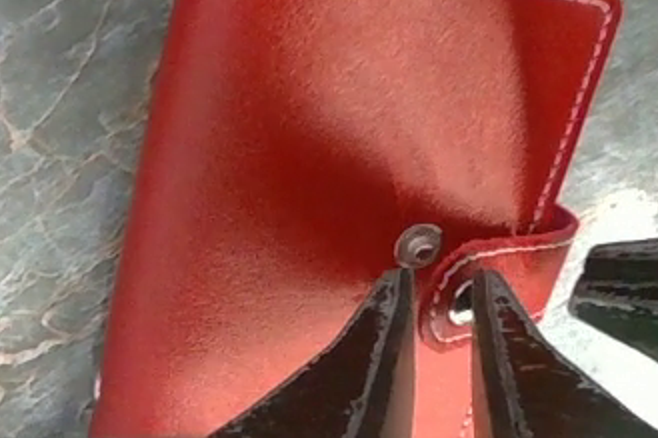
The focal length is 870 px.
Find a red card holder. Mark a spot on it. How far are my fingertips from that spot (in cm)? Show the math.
Where the fingertips would meet: at (442, 292), depth ≈ 14.9 cm
Red card holder: at (385, 57), depth ≈ 13.7 cm
Forward = object depth − fingertip depth = 13.7 − 14.9 = -1.2 cm
Right of the fingertips ≈ -0.9 cm
Down from the fingertips ≈ -3.9 cm
Straight-line distance = √(forward² + right² + down²) = √((-1.2)² + (-0.9)² + (-3.9)²) = 4.2 cm
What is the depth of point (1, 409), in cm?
15.3
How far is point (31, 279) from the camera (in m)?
0.14
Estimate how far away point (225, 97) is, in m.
0.13
